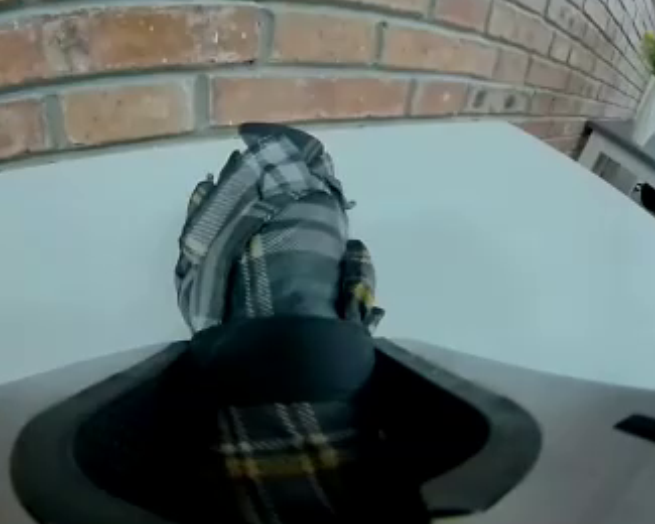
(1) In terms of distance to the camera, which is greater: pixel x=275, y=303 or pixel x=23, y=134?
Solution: That's pixel x=23, y=134.
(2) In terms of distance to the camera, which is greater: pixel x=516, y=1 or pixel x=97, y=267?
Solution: That's pixel x=516, y=1.
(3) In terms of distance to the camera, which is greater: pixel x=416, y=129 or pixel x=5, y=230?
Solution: That's pixel x=416, y=129.
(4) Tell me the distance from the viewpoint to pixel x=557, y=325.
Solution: About 7.4 inches from the camera.
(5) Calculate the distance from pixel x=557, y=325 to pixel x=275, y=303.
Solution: About 7.7 inches.
